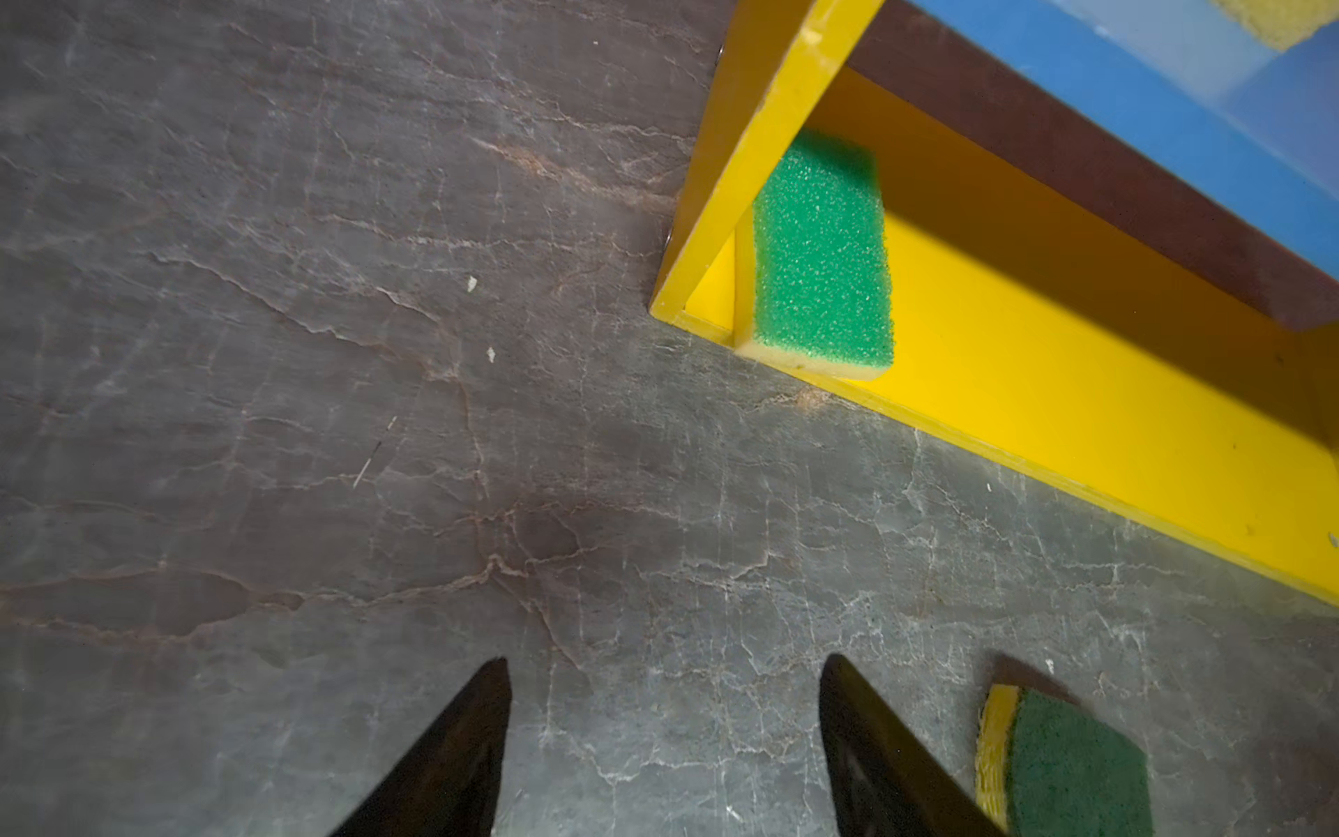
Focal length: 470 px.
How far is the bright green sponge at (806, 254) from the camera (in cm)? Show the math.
Physical size ≈ 7.1 cm
Opposite edges: (737, 253), (887, 256)
Apparent size = √((887 − 737)² + (256 − 253)²) = 150 px
Depth = focal length × physical size / apparent size = 470 × 7.1 / 150 = 22.2 cm
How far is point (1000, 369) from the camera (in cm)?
25.2
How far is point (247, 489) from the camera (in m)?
0.15
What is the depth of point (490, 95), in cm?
21.5
